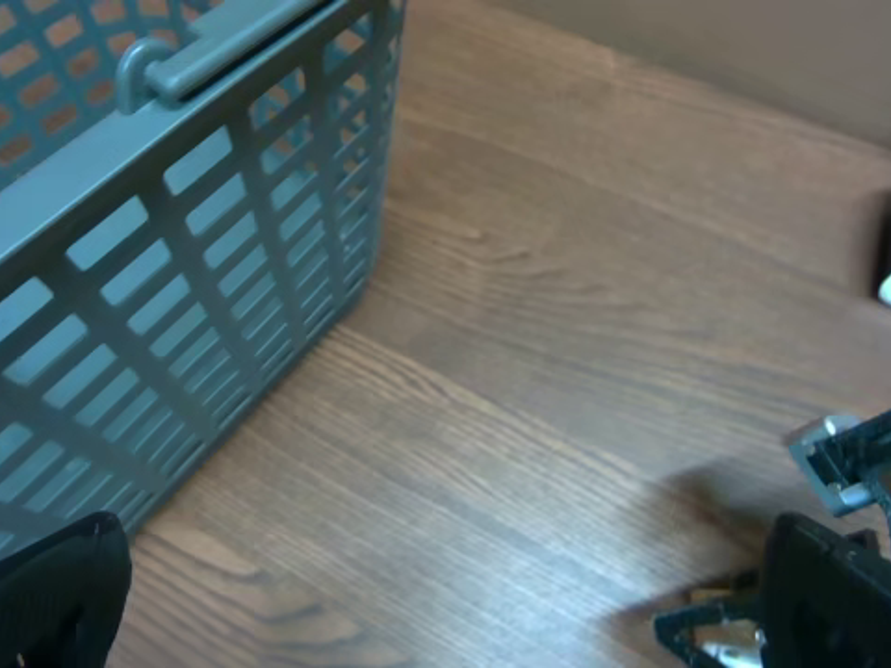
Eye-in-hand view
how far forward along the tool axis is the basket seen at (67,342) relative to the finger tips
Around 3.9 inches.

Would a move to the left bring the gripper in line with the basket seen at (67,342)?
Yes.

